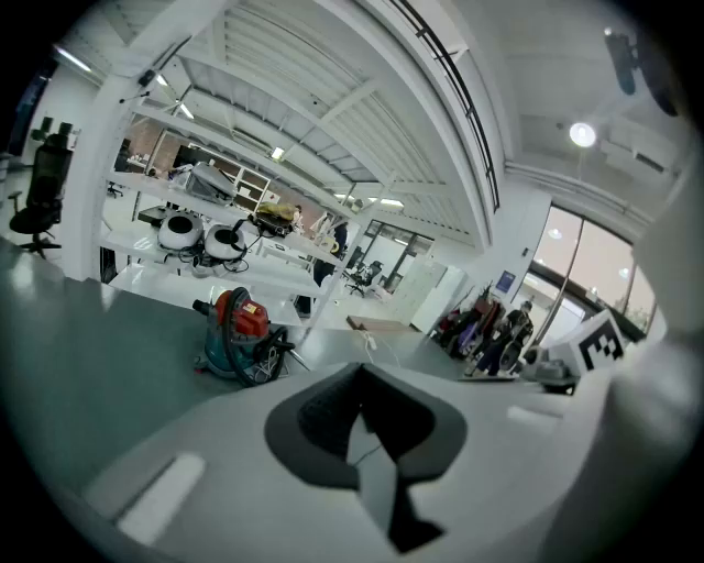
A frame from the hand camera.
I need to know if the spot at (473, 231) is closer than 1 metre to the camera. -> nope
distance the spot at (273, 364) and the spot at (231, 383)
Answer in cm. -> Straight line: 30 centimetres.
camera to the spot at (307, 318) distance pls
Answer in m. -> About 2.28 metres.
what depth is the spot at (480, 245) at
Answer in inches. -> I'd estimate 128 inches.
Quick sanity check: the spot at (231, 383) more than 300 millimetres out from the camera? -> yep
